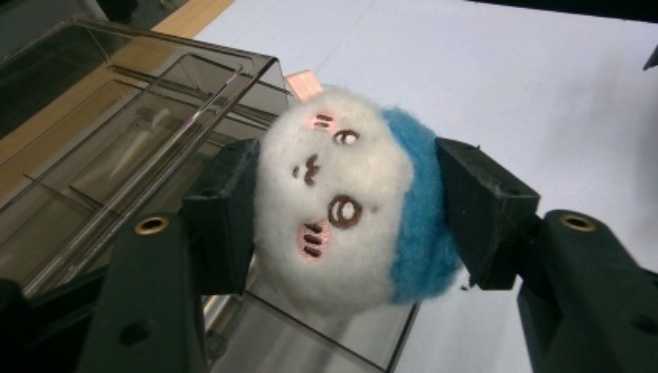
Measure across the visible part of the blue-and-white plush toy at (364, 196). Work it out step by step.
Actual span ≈ 5.2 cm
Endpoints: (257, 219), (441, 181)
Apparent span = √((441 - 257)² + (219 - 181)²) = 188 px
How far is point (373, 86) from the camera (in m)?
0.279
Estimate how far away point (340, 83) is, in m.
0.284
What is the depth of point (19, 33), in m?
1.112
